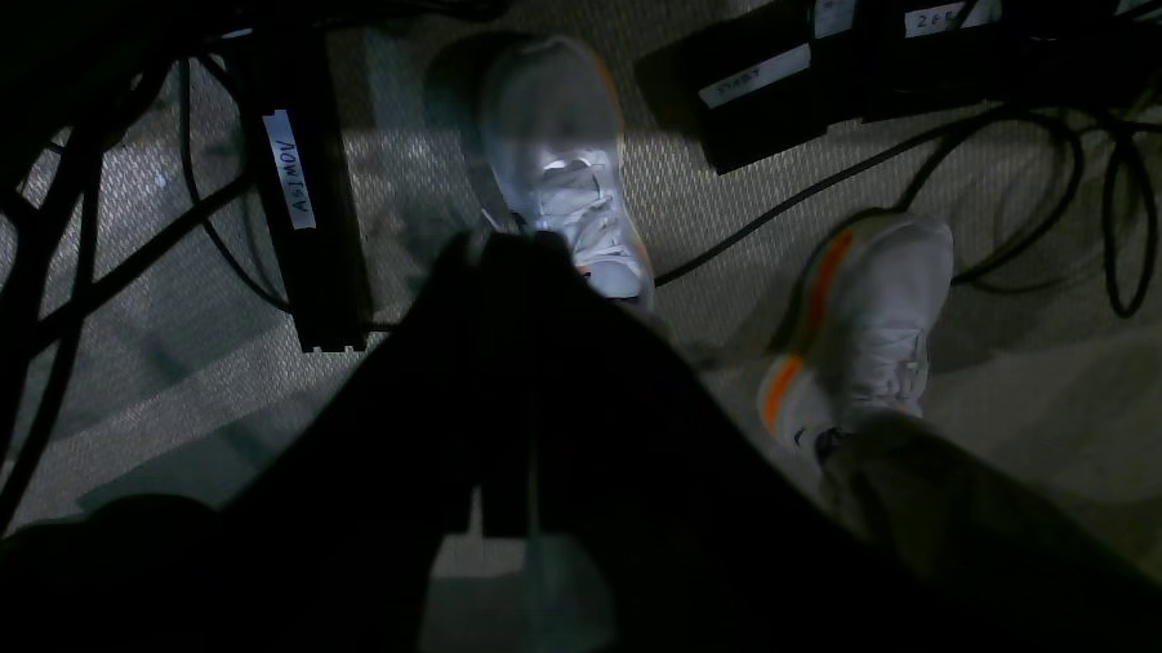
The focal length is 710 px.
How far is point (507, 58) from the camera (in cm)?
51.4
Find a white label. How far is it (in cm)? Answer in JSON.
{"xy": [784, 63], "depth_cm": 53.2}
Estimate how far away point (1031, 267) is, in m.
0.667
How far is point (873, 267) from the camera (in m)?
0.604
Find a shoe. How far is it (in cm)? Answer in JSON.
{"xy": [881, 248], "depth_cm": 60.2}
